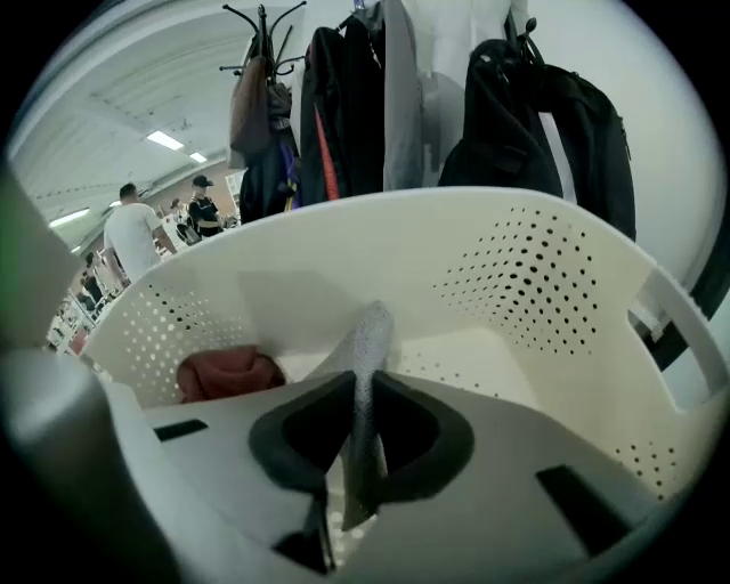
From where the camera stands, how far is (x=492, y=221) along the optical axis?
8.8 centimetres

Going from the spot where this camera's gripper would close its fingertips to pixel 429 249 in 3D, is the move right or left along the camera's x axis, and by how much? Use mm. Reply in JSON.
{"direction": "right", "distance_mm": 47}

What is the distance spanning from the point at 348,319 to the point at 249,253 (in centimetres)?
8.4

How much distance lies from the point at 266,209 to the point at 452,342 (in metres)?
0.57

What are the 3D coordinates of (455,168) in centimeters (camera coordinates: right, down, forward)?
(11.4, -15.2, 17.4)

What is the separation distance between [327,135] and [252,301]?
40.7 cm

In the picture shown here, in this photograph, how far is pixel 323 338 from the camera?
14.7cm

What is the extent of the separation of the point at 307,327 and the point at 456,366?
136 mm

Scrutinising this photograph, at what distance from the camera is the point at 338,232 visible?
0.09 m

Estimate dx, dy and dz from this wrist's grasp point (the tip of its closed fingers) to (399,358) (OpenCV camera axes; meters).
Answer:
(0.040, 0.011, 0.046)

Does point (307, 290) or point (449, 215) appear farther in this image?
point (307, 290)

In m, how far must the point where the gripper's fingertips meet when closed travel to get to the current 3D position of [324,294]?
0.06

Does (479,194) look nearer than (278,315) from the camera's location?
Yes

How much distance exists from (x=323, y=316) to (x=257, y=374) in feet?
0.26

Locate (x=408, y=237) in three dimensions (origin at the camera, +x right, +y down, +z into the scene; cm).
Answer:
(2.6, -3.0, 9.5)

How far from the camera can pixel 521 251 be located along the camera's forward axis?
3.83 inches

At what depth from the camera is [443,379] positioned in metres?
0.13

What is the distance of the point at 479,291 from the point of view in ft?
0.40

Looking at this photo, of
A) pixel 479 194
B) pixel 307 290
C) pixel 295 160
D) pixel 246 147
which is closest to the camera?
pixel 479 194

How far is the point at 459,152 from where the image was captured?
163 mm

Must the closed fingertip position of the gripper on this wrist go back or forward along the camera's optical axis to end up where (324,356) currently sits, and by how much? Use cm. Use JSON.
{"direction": "forward", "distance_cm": 5.1}

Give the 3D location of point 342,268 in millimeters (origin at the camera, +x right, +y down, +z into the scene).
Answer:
(-13, -13, 105)

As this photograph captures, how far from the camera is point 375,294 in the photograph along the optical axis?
0.394ft

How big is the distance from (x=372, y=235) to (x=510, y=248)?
0.320 feet

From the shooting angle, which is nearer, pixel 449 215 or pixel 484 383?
pixel 449 215

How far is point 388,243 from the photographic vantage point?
0.10 meters

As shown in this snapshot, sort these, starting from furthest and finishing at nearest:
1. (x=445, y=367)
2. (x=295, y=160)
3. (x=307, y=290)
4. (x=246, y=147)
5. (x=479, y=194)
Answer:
1. (x=295, y=160)
2. (x=246, y=147)
3. (x=445, y=367)
4. (x=307, y=290)
5. (x=479, y=194)
